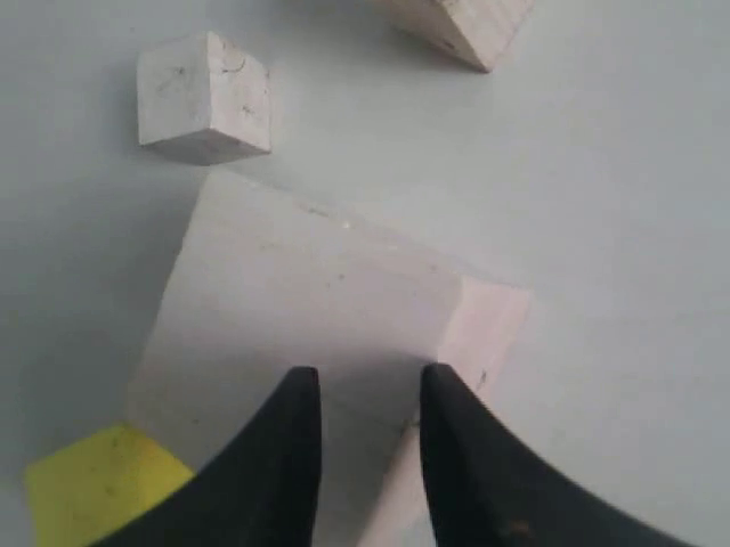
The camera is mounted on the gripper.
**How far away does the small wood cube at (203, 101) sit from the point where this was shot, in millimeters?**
221

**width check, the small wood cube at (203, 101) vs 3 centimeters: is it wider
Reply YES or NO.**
YES.

